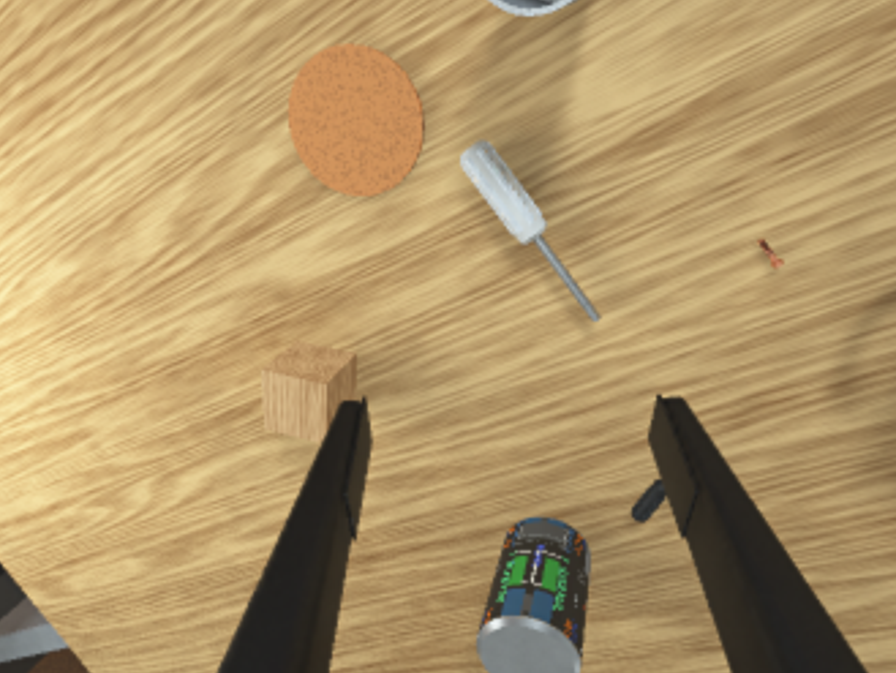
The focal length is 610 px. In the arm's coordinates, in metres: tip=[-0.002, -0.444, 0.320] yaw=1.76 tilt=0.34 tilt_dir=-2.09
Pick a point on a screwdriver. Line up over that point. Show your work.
Screwdriver: at (516, 208)
Going straight down, the gripper lands at: (591, 196)
Gap right in the image ≈ -0.046 m
Gap up in the image ≈ -0.005 m
Image right, in the arm's axes = (cos(yaw), sin(yaw)) = (cos(1.76), sin(1.76)) = (-0.188, 0.982)
Image up, in the arm's axes = (-sin(yaw), cos(yaw)) = (-0.982, -0.188)
Move = gap right · image right + gap up · image up = -0.046 · (-0.188, 0.982) + (-0.005) · (-0.982, -0.188) = (0.014, -0.044) m
Target = tip + move = (-0.002, -0.444) + (0.014, -0.044) = (0.012, -0.488) m
Distance to move = √(0.014² + (-0.044)²) = 0.046 m
Lined up before the move (within 0.02 m)? 0.046 ≥ 0.02, so no
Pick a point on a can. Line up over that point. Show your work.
Can: at (537, 608)
Going straight down, the gripper lands at: (591, 196)
Gap right in the image ≈ -0.012 m
Gap up in the image ≈ -0.265 m
Image right, in the arm's axes = (cos(yaw), sin(yaw)) = (cos(1.76), sin(1.76)) = (-0.188, 0.982)
Image up, in the arm's axes = (-sin(yaw), cos(yaw)) = (-0.982, -0.188)
Move = gap right · image right + gap up · image up = -0.012 · (-0.188, 0.982) + (-0.265) · (-0.982, -0.188) = (0.262, 0.038) m
Target = tip + move = (-0.002, -0.444) + (0.262, 0.038) = (0.260, -0.406) m
Distance to move = √(0.262² + 0.038²) = 0.265 m
Lined up before the move (within 0.02 m)? 0.265 ≥ 0.02, so no
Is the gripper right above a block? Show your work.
Block: at (306, 388)
Going straight down, the gripper lands at: (591, 196)
Gap right in the image ≈ -0.197 m
Gap up in the image ≈ -0.140 m
Image right, in the arm's axes = (cos(yaw), sin(yaw)) = (cos(1.76), sin(1.76)) = (-0.188, 0.982)
Image up, in the arm's axes = (-sin(yaw), cos(yaw)) = (-0.982, -0.188)
Move = gap right · image right + gap up · image up = -0.197 · (-0.188, 0.982) + (-0.140) · (-0.982, -0.188) = (0.175, -0.167) m
Target = tip + move = (-0.002, -0.444) + (0.175, -0.167) = (0.173, -0.611) m
Distance to move = √(0.175² + (-0.167)²) = 0.242 m
Lined up (within 0.02 m)? 0.242 ≥ 0.02, so no
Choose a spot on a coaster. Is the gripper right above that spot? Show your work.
Coaster: at (355, 121)
Going straight down, the gripper lands at: (591, 196)
Gap right in the image ≈ -0.162 m
Gap up in the image ≈ 0.046 m
Image right, in the arm's axes = (cos(yaw), sin(yaw)) = (cos(1.76), sin(1.76)) = (-0.188, 0.982)
Image up, in the arm's axes = (-sin(yaw), cos(yaw)) = (-0.982, -0.188)
Move = gap right · image right + gap up · image up = -0.162 · (-0.188, 0.982) + 0.046 · (-0.982, -0.188) = (-0.015, -0.168) m
Target = tip + move = (-0.002, -0.444) + (-0.015, -0.168) = (-0.017, -0.612) m
Distance to move = √((-0.015)² + (-0.168)²) = 0.169 m
Lined up (within 0.02 m)? 0.169 ≥ 0.02, so no
